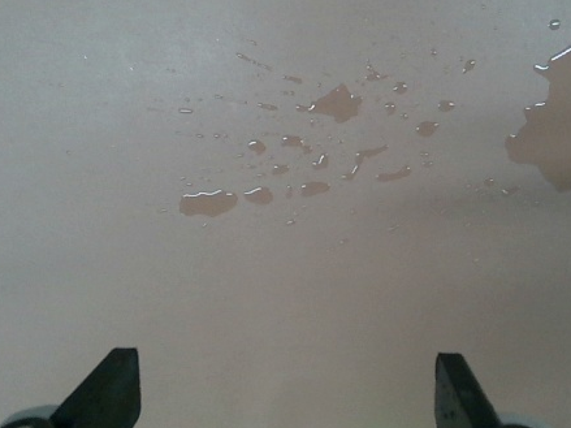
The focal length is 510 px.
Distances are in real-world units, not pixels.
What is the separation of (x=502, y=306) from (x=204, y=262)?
15.33 inches

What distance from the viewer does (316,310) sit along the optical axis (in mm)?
663

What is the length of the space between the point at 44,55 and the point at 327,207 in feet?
1.247

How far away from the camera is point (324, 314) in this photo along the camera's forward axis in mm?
663

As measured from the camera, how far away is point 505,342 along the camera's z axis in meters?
0.655

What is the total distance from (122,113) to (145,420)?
16.62 inches

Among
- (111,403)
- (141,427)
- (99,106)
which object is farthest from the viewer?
(141,427)

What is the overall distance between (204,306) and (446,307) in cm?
31.5

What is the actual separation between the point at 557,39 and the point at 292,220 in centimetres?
37.9

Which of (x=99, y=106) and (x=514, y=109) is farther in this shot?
(x=99, y=106)

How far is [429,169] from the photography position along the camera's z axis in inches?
23.74

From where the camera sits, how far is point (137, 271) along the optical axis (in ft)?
2.188

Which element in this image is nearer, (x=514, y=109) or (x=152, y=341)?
(x=514, y=109)

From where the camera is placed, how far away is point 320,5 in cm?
56.3

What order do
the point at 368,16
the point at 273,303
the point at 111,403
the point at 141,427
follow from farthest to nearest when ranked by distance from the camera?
the point at 141,427, the point at 273,303, the point at 368,16, the point at 111,403

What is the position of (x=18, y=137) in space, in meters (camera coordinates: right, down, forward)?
(-0.324, -0.094, 0.631)

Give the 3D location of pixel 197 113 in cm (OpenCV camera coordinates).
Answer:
(-10.5, -12.0, 60.7)

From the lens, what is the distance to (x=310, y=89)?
0.589 metres

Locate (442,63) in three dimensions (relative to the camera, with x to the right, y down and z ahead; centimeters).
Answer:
(18.4, -17.6, 56.9)

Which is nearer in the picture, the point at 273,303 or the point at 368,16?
the point at 368,16

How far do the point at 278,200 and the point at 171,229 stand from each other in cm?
14.2

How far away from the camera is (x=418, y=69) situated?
573 mm

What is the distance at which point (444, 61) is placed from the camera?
0.568 m
